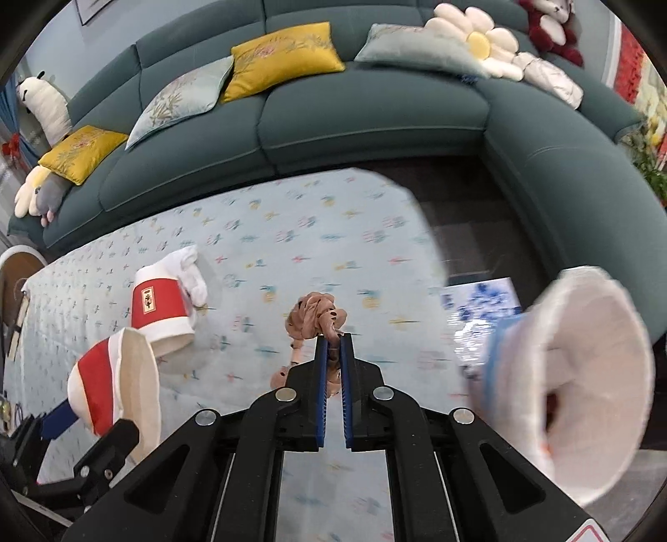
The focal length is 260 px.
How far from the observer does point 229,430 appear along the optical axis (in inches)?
2.60

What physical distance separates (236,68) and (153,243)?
83.7cm

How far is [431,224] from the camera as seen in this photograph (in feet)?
2.690

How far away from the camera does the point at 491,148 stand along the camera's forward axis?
0.588 m

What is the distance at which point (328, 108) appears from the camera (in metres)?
0.589

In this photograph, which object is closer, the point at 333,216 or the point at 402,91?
the point at 333,216

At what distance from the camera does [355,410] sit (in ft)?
0.245

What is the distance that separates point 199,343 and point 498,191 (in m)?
1.107

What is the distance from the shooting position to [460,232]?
79.0 centimetres

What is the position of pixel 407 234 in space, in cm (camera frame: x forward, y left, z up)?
(26.5, -7.6, 4.9)

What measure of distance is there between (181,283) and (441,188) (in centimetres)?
93.9

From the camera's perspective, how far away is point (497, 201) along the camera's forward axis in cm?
83.8

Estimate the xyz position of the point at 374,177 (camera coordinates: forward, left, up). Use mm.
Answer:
(319, -52, 135)

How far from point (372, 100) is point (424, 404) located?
0.715m

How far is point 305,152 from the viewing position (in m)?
0.666

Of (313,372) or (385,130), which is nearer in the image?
(313,372)

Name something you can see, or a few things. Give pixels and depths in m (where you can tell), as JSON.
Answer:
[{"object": "teal sofa", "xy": [354, 112], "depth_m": 0.589}, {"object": "daisy pillow", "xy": [479, 42]}, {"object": "white bag-lined bin", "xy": [584, 375]}, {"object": "pink dotted scrunchie", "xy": [316, 321], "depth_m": 0.131}]

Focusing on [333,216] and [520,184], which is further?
[520,184]
